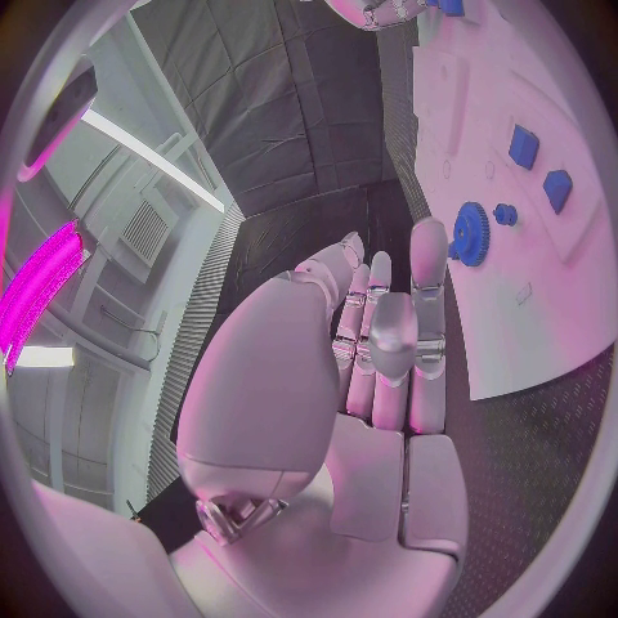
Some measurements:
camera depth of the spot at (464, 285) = 18.2 centimetres
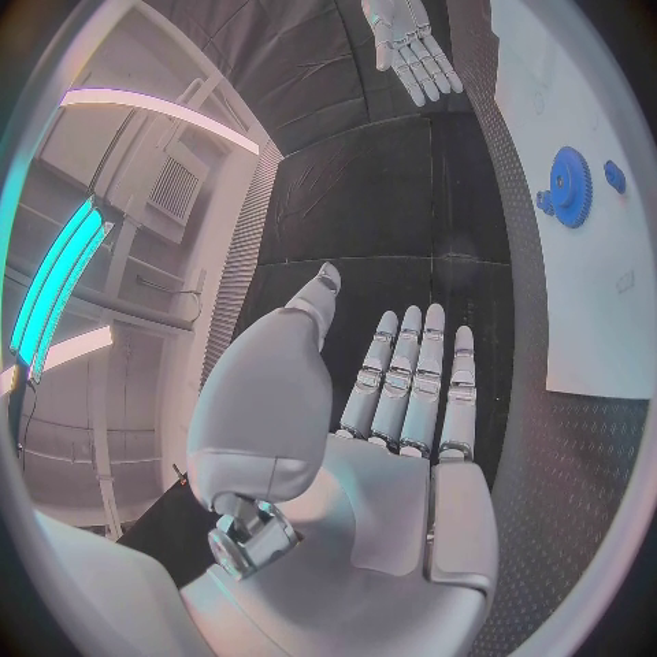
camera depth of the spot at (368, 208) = 76.4 centimetres
